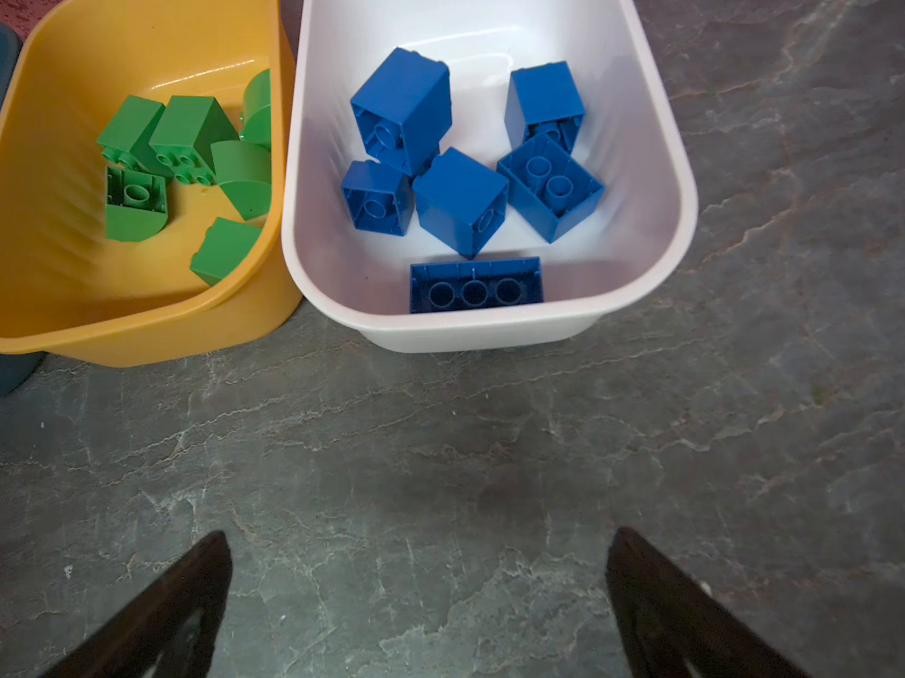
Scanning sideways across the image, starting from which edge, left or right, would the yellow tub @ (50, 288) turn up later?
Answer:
right
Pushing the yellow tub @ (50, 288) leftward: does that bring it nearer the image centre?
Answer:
no
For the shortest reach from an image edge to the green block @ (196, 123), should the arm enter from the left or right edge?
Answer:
left
